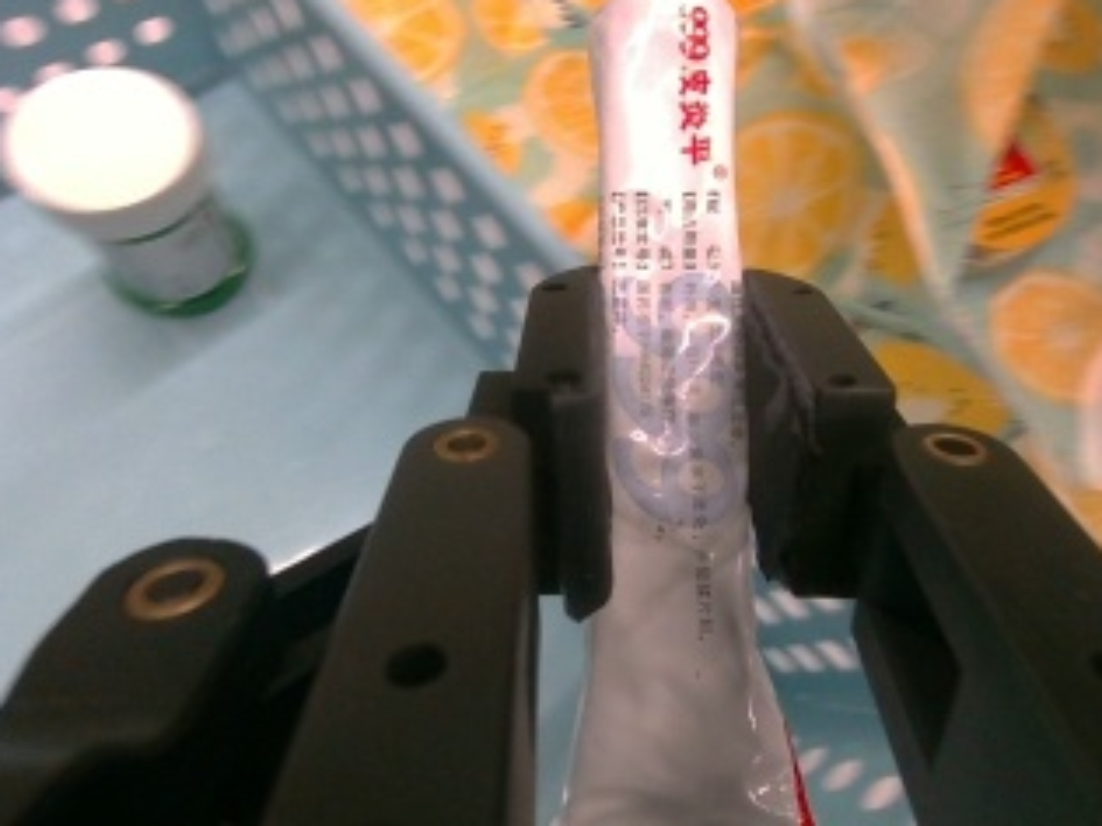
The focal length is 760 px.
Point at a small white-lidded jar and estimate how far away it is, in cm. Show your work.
Pixel: (103, 145)
Opposite edges: (88, 235), (199, 123)
Span in the image = sqrt((199 - 88)^2 + (235 - 123)^2) = 158 px
Physical span ≈ 3.6 cm
Distance from the camera = focal length * physical span / span in the image = 760 * 3.6 / 158 = 17.3 cm
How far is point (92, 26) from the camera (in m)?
0.211
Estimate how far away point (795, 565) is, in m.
0.087
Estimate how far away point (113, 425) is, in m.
0.207
